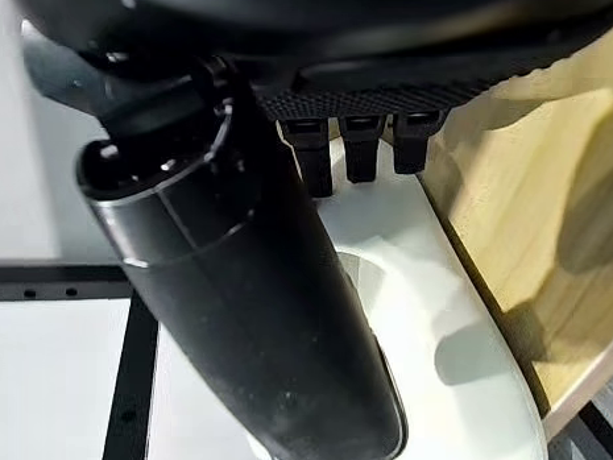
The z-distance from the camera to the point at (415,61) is 6.2 centimetres.
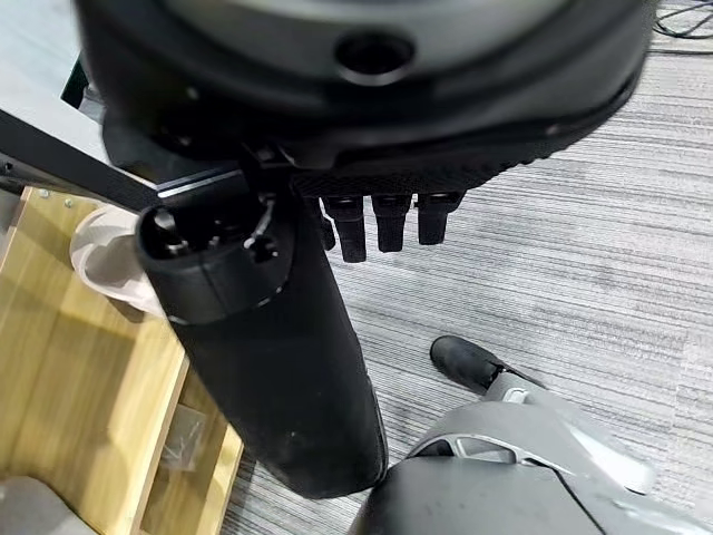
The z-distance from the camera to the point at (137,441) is 37.1 centimetres.
